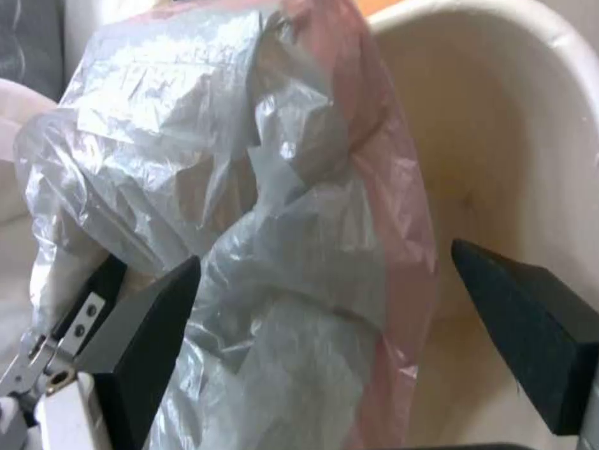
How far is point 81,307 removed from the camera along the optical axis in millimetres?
180

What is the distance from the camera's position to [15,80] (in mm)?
461

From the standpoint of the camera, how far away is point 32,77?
0.483 meters

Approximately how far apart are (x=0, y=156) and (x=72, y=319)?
20.2 centimetres

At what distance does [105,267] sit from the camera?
189mm

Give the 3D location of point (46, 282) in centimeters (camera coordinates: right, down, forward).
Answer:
(-14.1, 2.4, 17.3)

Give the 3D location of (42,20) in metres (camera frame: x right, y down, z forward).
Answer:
(-0.420, -0.250, 0.508)

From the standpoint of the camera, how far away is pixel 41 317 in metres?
0.175

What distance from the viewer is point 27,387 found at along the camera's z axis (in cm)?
16.6

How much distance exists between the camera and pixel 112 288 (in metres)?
0.192

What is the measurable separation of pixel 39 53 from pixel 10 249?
29.9cm

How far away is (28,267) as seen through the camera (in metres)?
0.345

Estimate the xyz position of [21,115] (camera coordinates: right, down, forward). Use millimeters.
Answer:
(-283, -83, 316)

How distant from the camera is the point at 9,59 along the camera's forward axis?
458 millimetres

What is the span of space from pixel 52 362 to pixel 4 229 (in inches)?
9.34
